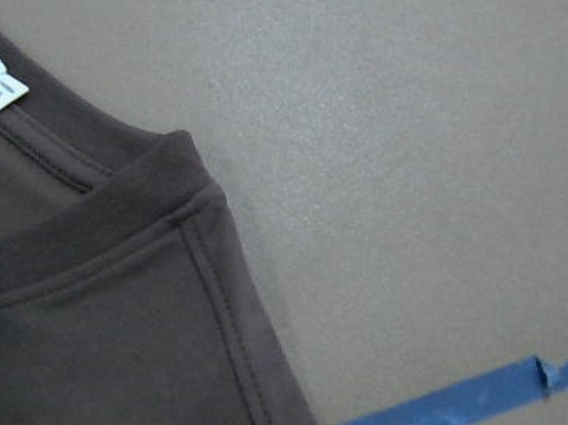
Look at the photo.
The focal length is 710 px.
how far away is the surface at (257, 120) from the camera in this shot
(A) 20.5 cm
(B) 43.6 cm
Answer: A
Does the surface at (95, 19) or the surface at (513, 350) sit farther from the camera?
(A) the surface at (95, 19)
(B) the surface at (513, 350)
Answer: A
What's the depth to the surface at (331, 17)?
(A) 14.2 cm
(B) 22.2 cm
Answer: B
Which is the closer of the two, the surface at (429, 40) or the surface at (48, 389)?
(A) the surface at (429, 40)
(B) the surface at (48, 389)
Answer: B
